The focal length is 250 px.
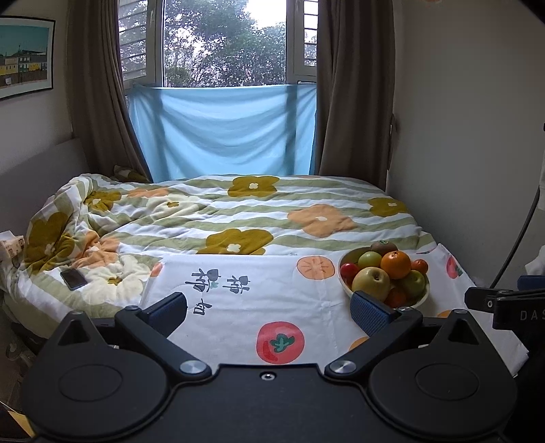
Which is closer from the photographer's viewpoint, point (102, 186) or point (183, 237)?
point (183, 237)

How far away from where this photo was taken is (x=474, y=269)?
82.4cm

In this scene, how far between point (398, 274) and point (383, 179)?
1.36 meters

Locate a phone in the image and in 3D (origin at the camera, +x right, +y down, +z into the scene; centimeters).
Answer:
(73, 278), at (-71.1, 15.6, 72.0)

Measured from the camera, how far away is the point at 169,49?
127.2 centimetres

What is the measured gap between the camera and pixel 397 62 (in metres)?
1.17

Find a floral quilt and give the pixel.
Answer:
(273,211)

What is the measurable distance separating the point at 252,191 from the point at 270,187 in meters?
0.10

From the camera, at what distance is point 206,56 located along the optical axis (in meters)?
1.33

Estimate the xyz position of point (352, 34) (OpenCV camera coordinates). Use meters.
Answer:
(0.515, -1.231, 1.122)

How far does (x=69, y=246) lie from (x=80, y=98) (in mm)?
1159

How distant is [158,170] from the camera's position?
1699 mm

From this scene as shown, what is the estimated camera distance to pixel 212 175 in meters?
1.49

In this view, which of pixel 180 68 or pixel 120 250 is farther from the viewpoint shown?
pixel 180 68

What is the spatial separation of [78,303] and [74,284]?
4.72 inches

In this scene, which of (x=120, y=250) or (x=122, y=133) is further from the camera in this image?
(x=122, y=133)

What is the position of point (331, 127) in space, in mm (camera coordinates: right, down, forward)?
(395, -680, 1465)

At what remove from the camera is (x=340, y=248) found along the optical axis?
912mm

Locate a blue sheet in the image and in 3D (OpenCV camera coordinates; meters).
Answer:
(221, 136), at (-0.316, -0.676, 1.624)

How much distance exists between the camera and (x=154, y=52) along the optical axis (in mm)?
1257
